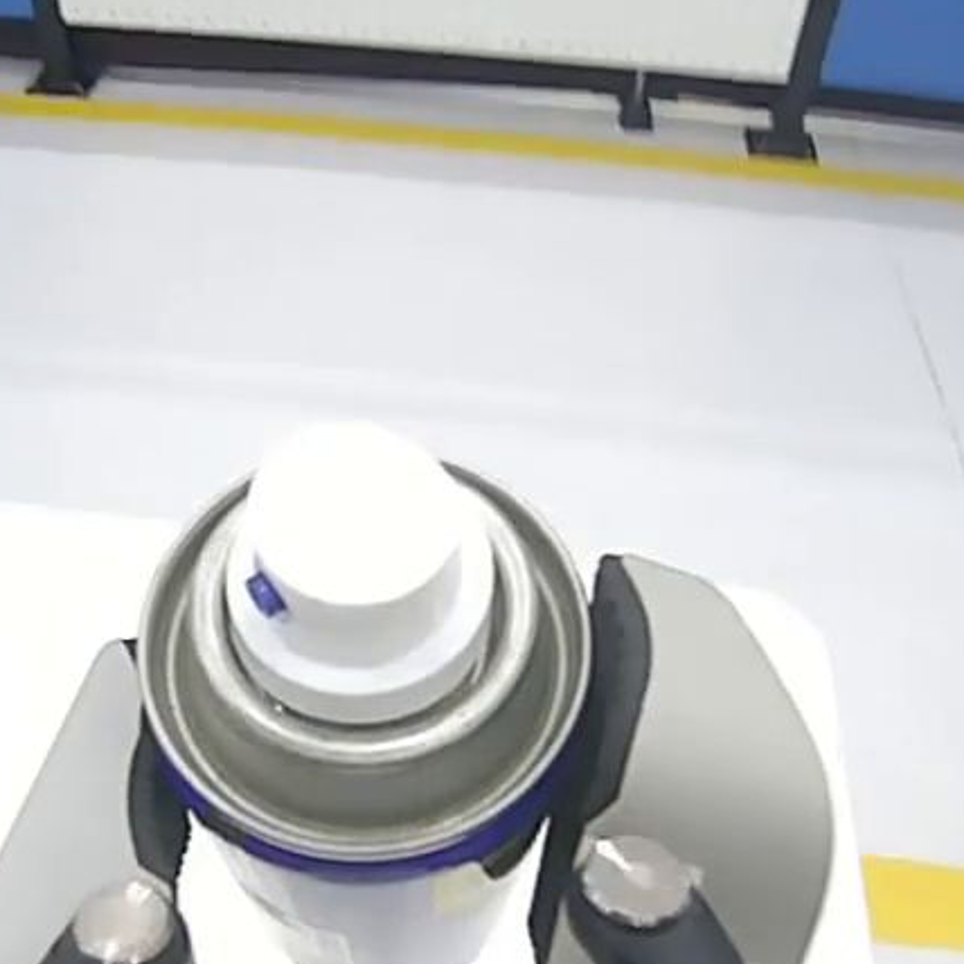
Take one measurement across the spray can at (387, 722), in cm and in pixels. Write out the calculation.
Physical size ≈ 4.2 cm
Edges: (144, 606), (550, 800)
Apparent size = √((550 − 144)² + (800 − 606)²) = 450 px
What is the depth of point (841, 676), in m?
1.194
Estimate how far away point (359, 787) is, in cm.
9.5
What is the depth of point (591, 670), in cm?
10.7
